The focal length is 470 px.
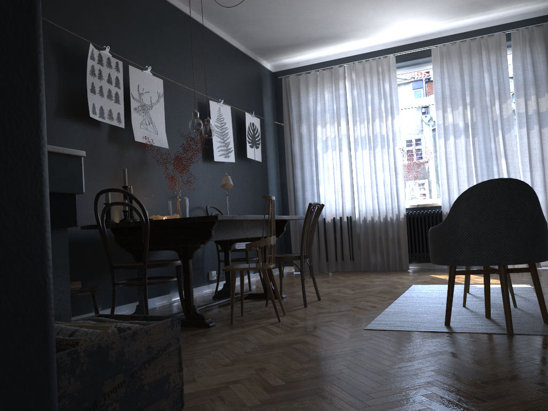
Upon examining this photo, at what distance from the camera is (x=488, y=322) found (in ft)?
8.97

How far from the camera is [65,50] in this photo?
3.49m

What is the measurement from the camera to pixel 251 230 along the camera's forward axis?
3.83 metres

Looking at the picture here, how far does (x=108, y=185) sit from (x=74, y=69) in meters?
0.91

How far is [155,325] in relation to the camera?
5.12ft

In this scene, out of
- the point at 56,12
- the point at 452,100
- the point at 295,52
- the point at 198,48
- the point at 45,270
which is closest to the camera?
the point at 45,270

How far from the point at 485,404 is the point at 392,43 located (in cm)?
560

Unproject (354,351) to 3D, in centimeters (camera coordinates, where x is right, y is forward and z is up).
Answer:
(39, 230, -67)

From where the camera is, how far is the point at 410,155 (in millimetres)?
6400

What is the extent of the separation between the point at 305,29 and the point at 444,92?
6.13 feet

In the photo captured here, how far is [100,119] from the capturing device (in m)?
3.64

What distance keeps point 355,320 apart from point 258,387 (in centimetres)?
132

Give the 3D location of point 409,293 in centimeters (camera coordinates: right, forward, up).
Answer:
(115, 405, -69)

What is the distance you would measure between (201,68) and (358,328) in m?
3.55

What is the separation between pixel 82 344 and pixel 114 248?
8.59ft

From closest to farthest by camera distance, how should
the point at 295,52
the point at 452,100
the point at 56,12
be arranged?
the point at 56,12, the point at 452,100, the point at 295,52

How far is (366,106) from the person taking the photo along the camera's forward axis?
6.21 meters

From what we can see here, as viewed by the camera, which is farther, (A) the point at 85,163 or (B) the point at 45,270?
(A) the point at 85,163

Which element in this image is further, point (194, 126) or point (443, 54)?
point (443, 54)

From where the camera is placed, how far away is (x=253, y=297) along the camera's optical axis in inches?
170

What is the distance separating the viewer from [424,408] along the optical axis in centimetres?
155

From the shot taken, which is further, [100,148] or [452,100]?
[452,100]

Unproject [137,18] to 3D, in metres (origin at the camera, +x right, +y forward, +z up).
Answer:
(-1.23, 4.27, 1.75)
